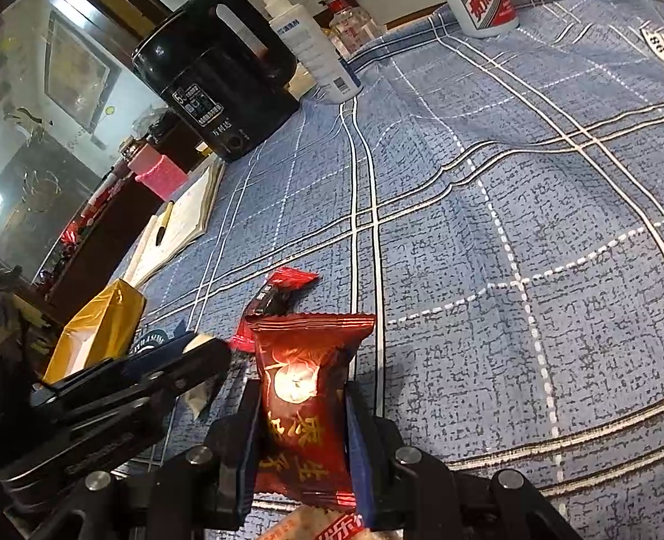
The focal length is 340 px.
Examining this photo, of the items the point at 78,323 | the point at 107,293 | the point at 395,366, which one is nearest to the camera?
the point at 395,366

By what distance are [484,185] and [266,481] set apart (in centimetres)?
17.3

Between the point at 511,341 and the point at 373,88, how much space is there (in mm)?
326

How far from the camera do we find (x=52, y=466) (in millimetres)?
81

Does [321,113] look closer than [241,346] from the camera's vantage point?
No

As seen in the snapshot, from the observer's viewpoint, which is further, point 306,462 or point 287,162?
point 287,162

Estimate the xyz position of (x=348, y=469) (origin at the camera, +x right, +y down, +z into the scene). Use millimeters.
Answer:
(6, 61, 94)

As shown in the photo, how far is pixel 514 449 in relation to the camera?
9.2cm

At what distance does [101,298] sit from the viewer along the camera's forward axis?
1.223 feet

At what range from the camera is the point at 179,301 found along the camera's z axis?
0.302 m

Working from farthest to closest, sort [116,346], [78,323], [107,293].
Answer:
[78,323] → [107,293] → [116,346]

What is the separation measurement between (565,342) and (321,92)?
0.438 meters

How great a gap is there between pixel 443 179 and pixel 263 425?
16.4 centimetres

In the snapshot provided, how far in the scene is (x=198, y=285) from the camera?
29.5 cm

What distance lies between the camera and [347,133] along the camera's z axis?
0.312 metres

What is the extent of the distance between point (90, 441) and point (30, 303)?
146.0 centimetres

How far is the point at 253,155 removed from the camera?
0.438 metres

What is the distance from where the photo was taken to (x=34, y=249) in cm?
108.3

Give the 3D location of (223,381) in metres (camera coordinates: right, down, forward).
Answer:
(-0.066, 0.067, 0.195)

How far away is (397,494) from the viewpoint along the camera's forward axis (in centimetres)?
6.6

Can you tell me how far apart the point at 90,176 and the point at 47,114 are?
408mm

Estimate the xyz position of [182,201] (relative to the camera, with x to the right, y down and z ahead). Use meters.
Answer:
(-0.236, -0.113, 0.504)

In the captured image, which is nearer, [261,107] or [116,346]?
[116,346]
